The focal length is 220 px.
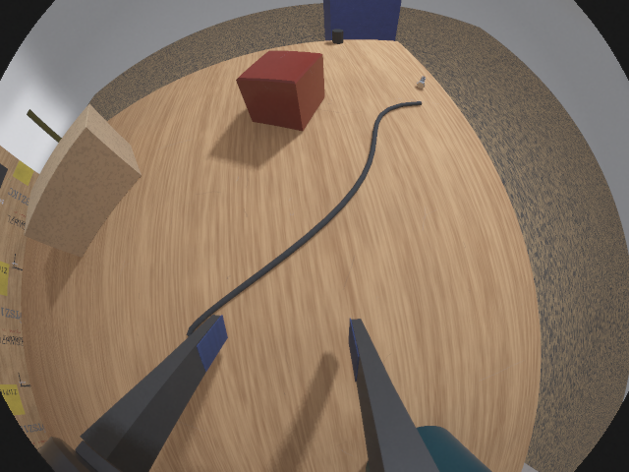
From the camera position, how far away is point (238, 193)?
16.6cm

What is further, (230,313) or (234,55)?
(234,55)

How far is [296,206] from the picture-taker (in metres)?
0.159

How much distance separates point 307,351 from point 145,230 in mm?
178

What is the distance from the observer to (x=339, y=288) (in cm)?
13.9

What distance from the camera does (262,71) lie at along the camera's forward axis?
138 mm

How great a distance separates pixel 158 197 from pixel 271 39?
8.808 ft

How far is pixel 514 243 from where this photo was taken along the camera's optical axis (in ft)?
0.450

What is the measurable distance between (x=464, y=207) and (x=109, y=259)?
0.346 metres

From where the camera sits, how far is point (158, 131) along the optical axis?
0.679 ft

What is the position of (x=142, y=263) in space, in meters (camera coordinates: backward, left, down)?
(-0.154, 0.156, 0.025)

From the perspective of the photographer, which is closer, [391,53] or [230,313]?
[230,313]

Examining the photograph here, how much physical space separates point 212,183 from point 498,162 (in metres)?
1.697

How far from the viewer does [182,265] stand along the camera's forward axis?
151 millimetres

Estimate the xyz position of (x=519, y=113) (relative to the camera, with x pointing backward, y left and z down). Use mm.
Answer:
(-1243, -2067, -1234)

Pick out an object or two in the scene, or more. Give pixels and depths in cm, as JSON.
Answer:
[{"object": "box", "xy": [89, 186], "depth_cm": 13.4}, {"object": "cube", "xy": [283, 88], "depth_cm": 13.7}, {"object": "cap", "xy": [337, 36], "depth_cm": 22.7}]

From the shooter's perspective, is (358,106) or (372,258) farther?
(358,106)

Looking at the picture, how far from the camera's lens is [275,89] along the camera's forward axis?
0.462 feet
